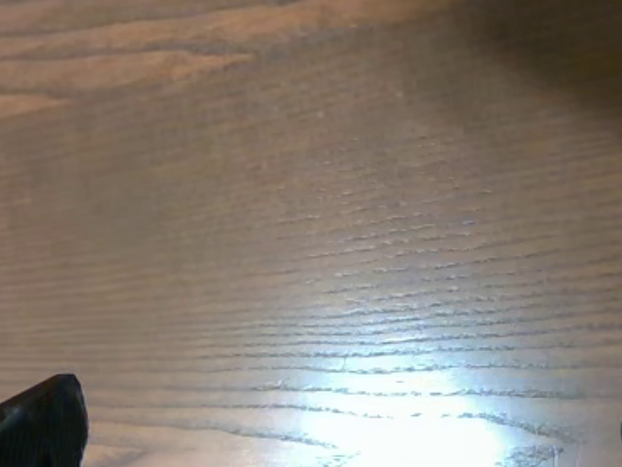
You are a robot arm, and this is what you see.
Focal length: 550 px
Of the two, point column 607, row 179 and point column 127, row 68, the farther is point column 127, row 68.
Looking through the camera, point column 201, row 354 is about 268 mm away.
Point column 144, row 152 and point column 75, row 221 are 54 mm apart.
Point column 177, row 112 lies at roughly 264 mm from the camera.
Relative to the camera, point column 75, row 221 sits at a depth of 289 mm.
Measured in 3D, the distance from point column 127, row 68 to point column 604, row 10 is 215 mm.
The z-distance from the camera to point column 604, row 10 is 198 mm.
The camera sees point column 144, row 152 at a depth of 272 mm.
